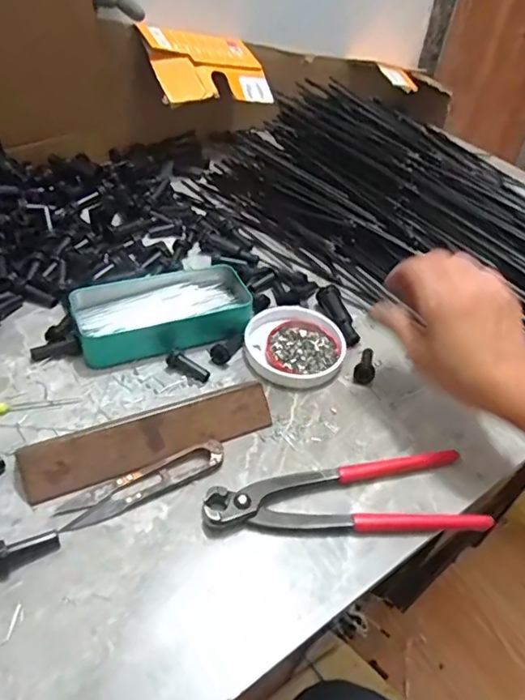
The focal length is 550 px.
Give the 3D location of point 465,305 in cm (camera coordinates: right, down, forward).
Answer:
(14.2, -3.1, 38.3)

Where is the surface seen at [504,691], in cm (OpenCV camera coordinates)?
(46.8, 66.0, 105.6)

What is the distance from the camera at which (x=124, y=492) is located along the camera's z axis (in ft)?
1.229

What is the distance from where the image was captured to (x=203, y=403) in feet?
1.350

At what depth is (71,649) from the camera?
305 mm

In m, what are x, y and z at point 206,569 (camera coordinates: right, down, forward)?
(-0.036, 0.140, 0.347)

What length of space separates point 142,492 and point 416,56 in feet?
3.088

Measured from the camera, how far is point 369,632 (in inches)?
41.75

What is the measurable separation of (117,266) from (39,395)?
171 millimetres

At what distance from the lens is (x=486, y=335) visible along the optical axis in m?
0.376

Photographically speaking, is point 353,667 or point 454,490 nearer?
point 454,490

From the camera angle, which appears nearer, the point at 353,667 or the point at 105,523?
the point at 105,523

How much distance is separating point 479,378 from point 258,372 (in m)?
0.182

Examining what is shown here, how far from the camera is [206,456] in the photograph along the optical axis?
0.400 meters

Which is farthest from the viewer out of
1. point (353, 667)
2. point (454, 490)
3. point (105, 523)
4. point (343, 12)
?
point (353, 667)

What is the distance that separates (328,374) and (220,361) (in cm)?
9.4

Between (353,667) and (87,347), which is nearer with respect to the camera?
(87,347)

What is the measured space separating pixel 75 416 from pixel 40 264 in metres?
0.193

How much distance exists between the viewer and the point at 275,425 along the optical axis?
1.424 ft

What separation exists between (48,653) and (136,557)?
6.9 centimetres

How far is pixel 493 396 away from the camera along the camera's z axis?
0.368m

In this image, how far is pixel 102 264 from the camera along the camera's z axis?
0.547m

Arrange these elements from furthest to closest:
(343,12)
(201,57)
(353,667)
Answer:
(353,667), (343,12), (201,57)
